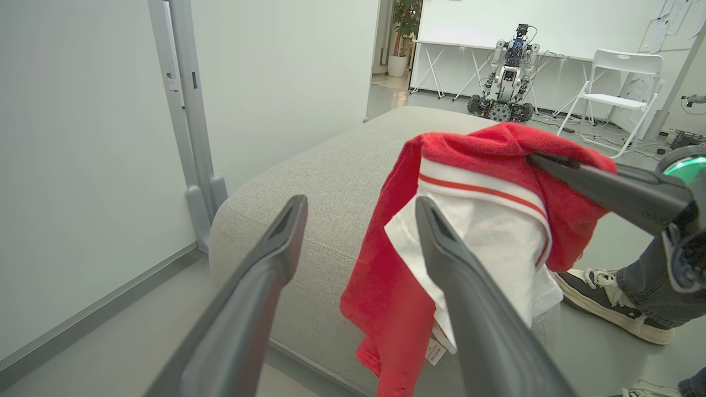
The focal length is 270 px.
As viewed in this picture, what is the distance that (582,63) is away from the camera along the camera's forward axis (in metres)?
2.73

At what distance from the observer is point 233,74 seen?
0.68 metres

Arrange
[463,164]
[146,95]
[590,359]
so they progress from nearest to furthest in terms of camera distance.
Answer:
[463,164], [146,95], [590,359]

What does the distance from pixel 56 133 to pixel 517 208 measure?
0.63 m

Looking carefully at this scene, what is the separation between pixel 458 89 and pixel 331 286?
12.765 feet

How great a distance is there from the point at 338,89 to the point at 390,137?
1.798 feet

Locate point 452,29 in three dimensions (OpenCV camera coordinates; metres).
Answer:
(1.227, -2.000, 3.333)

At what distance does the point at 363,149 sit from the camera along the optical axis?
0.62 metres

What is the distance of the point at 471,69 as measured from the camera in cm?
345.2

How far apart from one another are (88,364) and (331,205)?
0.57 m

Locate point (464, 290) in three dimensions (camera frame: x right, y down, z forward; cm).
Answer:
(2.8, 2.6, 6.9)

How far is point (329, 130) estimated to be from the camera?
1.18 meters

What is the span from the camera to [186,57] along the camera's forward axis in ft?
1.85

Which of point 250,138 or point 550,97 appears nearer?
point 250,138

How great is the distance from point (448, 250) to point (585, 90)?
3212mm

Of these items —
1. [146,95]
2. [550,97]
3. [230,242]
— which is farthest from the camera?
[550,97]

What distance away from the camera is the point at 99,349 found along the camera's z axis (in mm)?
506

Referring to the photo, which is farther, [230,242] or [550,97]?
[550,97]

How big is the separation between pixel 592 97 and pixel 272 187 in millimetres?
2766

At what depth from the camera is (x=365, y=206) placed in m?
0.42

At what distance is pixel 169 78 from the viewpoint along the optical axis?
1.794ft

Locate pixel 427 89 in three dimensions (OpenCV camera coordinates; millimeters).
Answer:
(1060, -1439, 3863)

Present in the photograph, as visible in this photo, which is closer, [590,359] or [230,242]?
[230,242]
